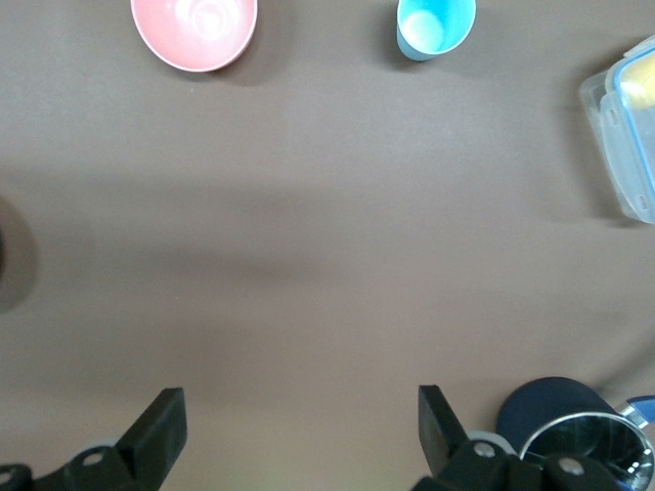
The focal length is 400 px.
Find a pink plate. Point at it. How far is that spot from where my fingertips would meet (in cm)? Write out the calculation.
Where the fingertips would meet: pixel (303, 391), depth ≈ 16.4 cm
Pink plate: pixel (194, 35), depth ≈ 46.8 cm
Ahead = object depth - fingertip depth = 46.8 - 16.4 = 30.4 cm
Right of the fingertips ≈ -15.0 cm
Down from the fingertips ≈ -31.2 cm
Straight-line distance = √(ahead² + right² + down²) = √(30.4² + (-15.0)² + (-31.2)²) = 46.1 cm
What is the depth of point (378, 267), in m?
0.536
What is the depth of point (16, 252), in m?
0.548
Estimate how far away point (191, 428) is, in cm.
60.7
